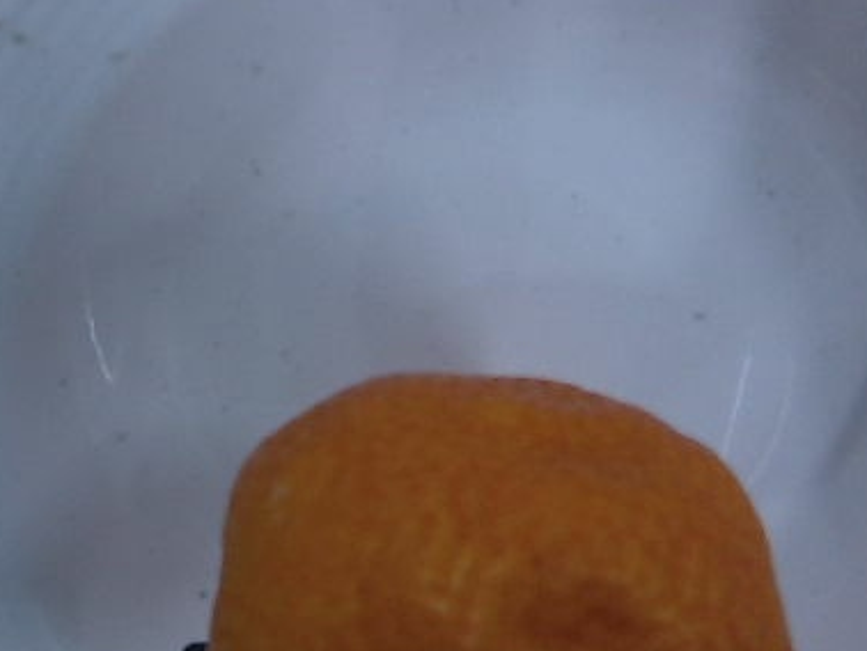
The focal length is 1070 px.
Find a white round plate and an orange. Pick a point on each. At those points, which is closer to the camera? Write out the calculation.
White round plate: at (675, 85), depth ≈ 17.6 cm
Orange: at (503, 638), depth ≈ 11.5 cm
Depths: 11.5 < 17.6
Answer: orange
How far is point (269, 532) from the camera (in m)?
0.130
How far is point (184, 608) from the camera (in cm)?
19.7
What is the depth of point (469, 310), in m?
0.186
